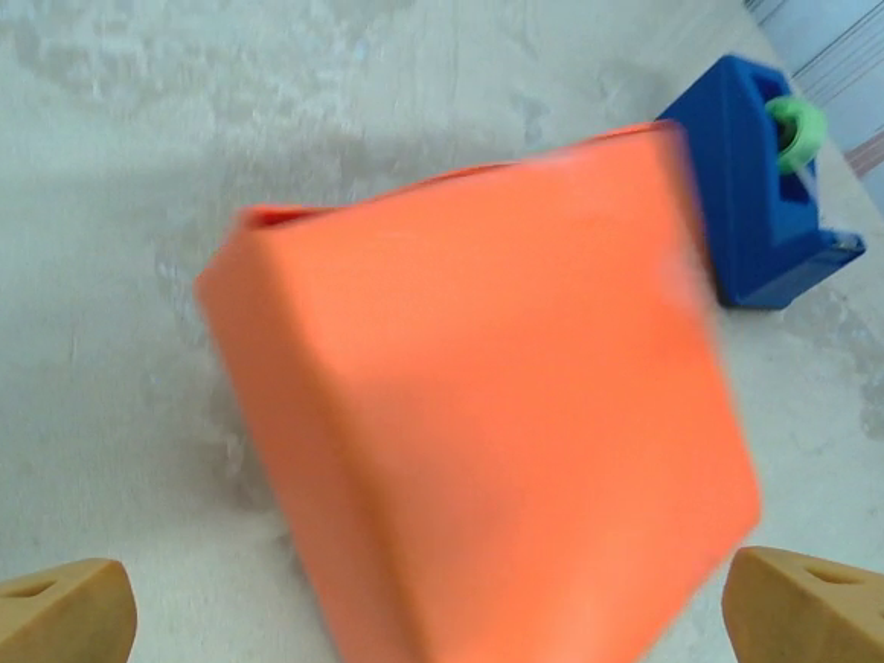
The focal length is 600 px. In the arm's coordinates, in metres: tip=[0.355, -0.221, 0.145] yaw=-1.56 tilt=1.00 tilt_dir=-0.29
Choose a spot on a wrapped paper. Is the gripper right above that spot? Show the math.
Wrapped paper: pixel (485, 427)
Spot straight below the gripper: (258, 624)
Offset right in the image: about 0.030 m
Offset up in the image: about 0.042 m
Image right, in the arm's axes = (cos(yaw), sin(yaw)) = (cos(-1.56), sin(-1.56)) = (0.011, -1.000)
Image up, in the arm's axes = (-sin(yaw), cos(yaw)) = (1.000, 0.011)
Move = offset right * image right + offset up * image up = 0.030 * (0.011, -1.000) + 0.042 * (1.000, 0.011) = (0.042, -0.030) m
Goal = tip + move = (0.355, -0.221) + (0.042, -0.030) = (0.397, -0.251) m
Length of the move = sqrt(0.042^2 + (-0.030)^2) = 0.052 m
Lined up (within 0.02 m)? 0.052 >= 0.02, so no
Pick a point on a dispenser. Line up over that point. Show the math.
Dispenser: pixel (756, 183)
Spot straight below the gripper: (258, 624)
Offset right in the image: about 0.254 m
Offset up in the image: about 0.249 m
Image right, in the arm's axes = (cos(yaw), sin(yaw)) = (cos(-1.56), sin(-1.56)) = (0.011, -1.000)
Image up, in the arm's axes = (-sin(yaw), cos(yaw)) = (1.000, 0.011)
Move = offset right * image right + offset up * image up = 0.254 * (0.011, -1.000) + 0.249 * (1.000, 0.011) = (0.252, -0.251) m
Goal = tip + move = (0.355, -0.221) + (0.252, -0.251) = (0.607, -0.472) m
Length of the move = sqrt(0.252^2 + (-0.251)^2) = 0.356 m
Lined up before moving (within 0.02 m)? 0.356 >= 0.02, so no
